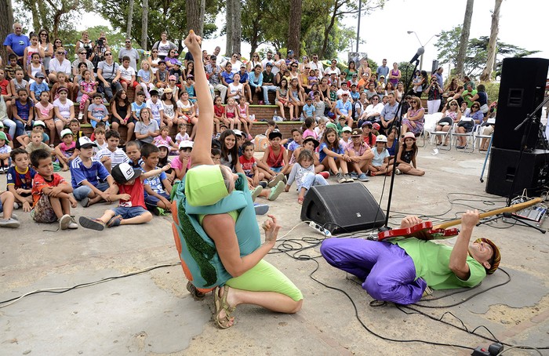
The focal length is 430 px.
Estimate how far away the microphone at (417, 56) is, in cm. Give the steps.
Opposite edges: (423, 46), (412, 63)
Real size parallel to the image plane ~ 18.4 cm
Size in the image = sqrt((423 - 412)**2 + (63 - 46)**2) = 20 px
Distance from the camera = focal length * real size / size in the image = 430 * 18.4 / 20 = 395.6 cm
